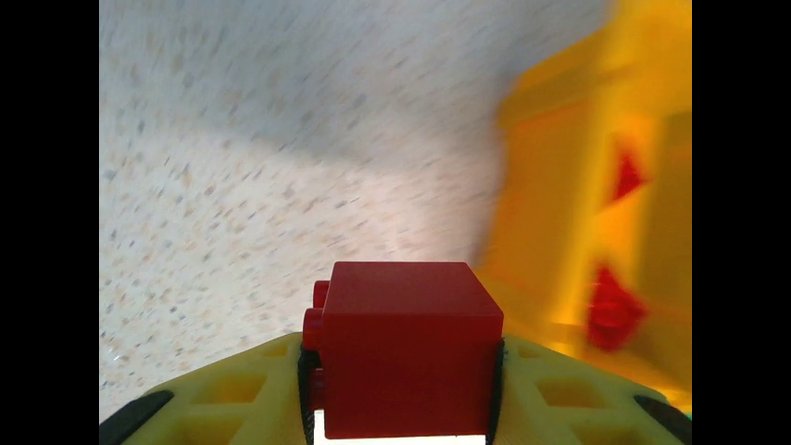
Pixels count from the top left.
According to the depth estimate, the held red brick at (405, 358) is 0.079m from the camera.
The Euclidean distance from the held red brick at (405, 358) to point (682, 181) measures 0.203m.
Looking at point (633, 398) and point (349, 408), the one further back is point (349, 408).
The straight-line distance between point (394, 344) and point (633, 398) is 0.044m.
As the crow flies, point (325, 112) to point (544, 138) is 0.102m.
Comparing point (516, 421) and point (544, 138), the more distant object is point (544, 138).
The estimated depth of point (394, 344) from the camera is 0.078m.
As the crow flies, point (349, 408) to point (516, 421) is 0.036m.
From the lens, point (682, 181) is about 0.198m away.
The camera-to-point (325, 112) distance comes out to 0.176m.
